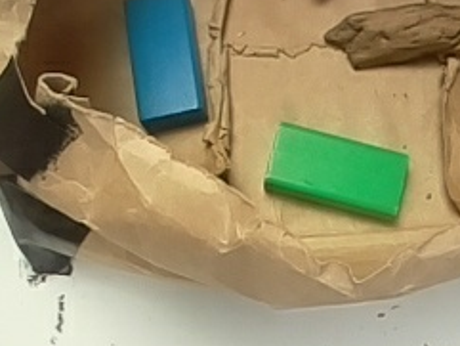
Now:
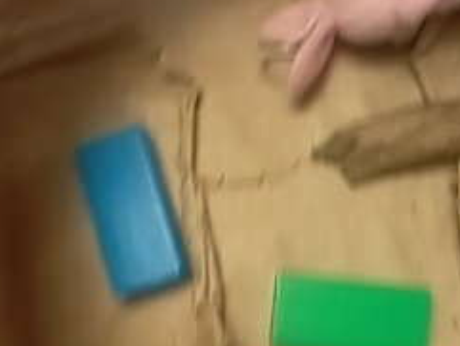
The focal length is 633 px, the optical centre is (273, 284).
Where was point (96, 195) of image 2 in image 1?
[137, 39]
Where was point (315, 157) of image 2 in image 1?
[327, 41]
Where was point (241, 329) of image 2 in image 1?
[242, 173]
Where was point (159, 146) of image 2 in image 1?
[196, 9]
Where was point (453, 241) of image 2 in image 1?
[436, 127]
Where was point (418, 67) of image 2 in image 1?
out of view
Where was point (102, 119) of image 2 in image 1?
out of view
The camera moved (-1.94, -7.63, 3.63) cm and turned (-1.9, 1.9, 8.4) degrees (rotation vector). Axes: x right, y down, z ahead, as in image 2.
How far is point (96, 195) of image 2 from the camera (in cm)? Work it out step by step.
In image 1: (137, 39)
Lens distortion: small
Corrected for the turn = (137, 39) rotated by (1.9, -1.9, -8.4) degrees = (76, 37)
Shift in y = 37 - 195 = -158 px
Pixels from centre = 37 - 284 = -247 px
Depth = (focal length × move down - pixels from centre × move ahead) / shift = (633 × (-7.63) - (-247) × 3.63) / (-158) = (-4829.79 - (-896.61)) / (-158) = -3933.18 / (-158) = 24.9 cm
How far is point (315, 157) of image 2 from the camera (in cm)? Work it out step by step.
In image 1: (327, 41)
Lens distortion: small
Corrected for the turn = (327, 41) rotated by (1.9, -1.9, -8.4) degrees = (269, 13)
Shift in y = 13 - 157 = -144 px
Pixels from centre = 13 - 284 = -271 px
Depth = (focal length × move down - pixels from centre × move ahead) / shift = (633 × (-7.63) - (-271) × 3.63) / (-144) = (-4829.79 - (-983.73)) / (-144) = -3846.06 / (-144) = 26.7 cm
